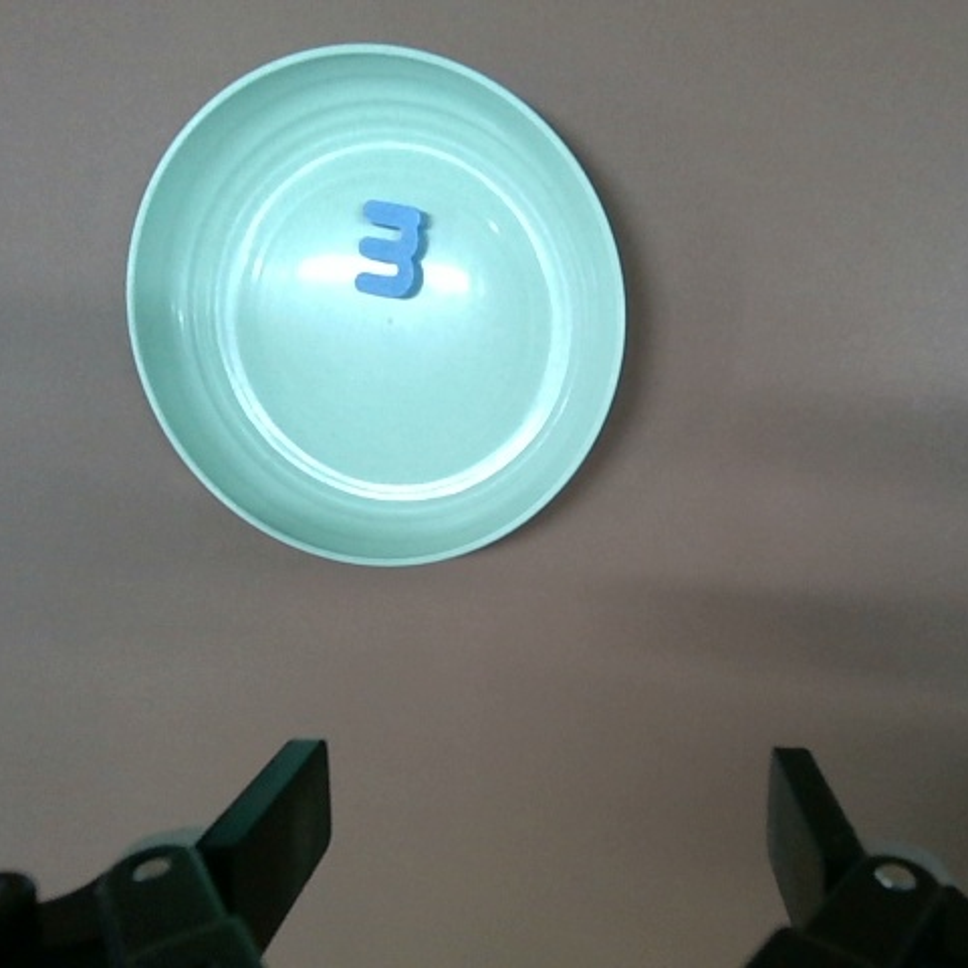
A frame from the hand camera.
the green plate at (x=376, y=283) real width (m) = 0.198
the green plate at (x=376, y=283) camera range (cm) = 31.8
